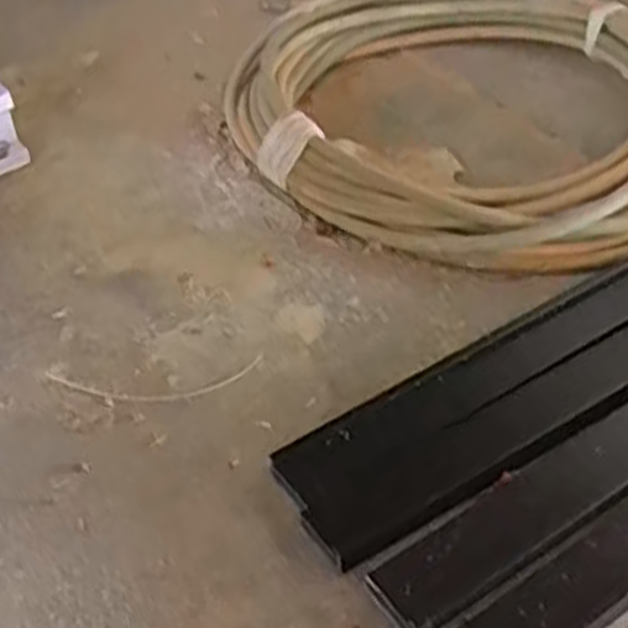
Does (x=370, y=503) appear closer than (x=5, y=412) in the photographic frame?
Yes

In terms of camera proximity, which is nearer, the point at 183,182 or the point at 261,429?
the point at 261,429

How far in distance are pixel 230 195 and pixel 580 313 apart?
0.31 m

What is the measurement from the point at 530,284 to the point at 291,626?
0.34 metres

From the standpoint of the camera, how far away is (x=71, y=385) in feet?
2.28

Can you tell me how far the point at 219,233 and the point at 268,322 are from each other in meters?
0.11

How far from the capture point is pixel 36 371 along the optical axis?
27.79 inches

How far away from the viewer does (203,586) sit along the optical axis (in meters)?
0.57

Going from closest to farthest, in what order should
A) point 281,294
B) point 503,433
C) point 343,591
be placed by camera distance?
point 343,591, point 503,433, point 281,294

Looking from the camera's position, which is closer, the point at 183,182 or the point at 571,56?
the point at 183,182

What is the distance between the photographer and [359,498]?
59.8cm

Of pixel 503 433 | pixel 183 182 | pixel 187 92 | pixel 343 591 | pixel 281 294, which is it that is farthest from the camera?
pixel 187 92

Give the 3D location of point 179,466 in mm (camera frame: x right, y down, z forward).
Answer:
(-89, 102, 633)

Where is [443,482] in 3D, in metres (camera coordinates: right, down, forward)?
(0.081, 0.105, 0.599)

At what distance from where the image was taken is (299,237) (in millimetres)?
799

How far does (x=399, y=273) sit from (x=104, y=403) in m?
0.25

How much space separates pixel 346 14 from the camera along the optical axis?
97.0 centimetres

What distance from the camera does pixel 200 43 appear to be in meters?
0.98

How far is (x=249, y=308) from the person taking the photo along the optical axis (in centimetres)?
75.2

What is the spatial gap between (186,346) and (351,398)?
0.14m

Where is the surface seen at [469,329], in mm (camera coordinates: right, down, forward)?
(116, 12, 723)

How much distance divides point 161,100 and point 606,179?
43.0 centimetres

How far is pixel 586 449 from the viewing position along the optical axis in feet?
2.01
